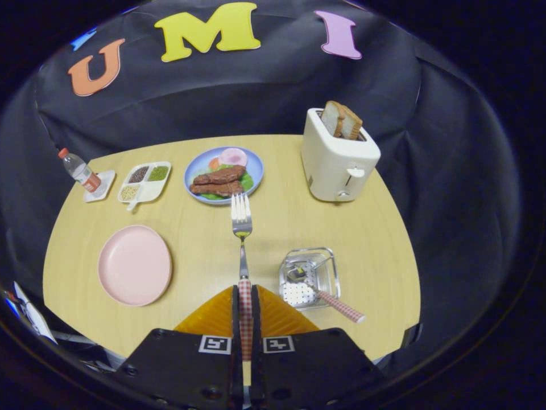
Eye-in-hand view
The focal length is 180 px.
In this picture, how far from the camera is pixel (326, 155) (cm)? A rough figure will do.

32 centimetres

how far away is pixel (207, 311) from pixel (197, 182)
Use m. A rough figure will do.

0.38 metres

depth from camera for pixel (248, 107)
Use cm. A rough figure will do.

59 centimetres

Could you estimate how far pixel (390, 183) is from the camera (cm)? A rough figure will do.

80 centimetres

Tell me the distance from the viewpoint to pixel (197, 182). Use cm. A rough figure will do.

42 centimetres

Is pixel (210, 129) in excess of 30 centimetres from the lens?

yep

